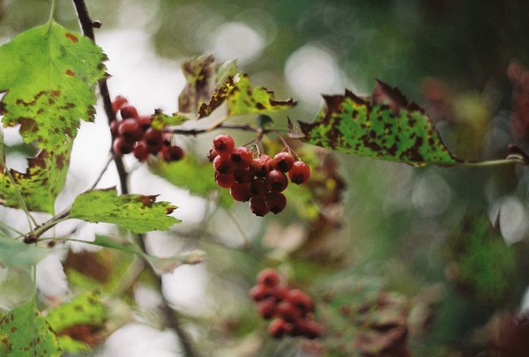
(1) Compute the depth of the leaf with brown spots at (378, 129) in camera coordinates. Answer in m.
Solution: 0.339 metres
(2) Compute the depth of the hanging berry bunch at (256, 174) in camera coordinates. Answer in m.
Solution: 0.356 metres
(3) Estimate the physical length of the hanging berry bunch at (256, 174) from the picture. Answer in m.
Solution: 0.045 metres
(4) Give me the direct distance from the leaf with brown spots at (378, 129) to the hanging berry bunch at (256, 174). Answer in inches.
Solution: 2.3 inches
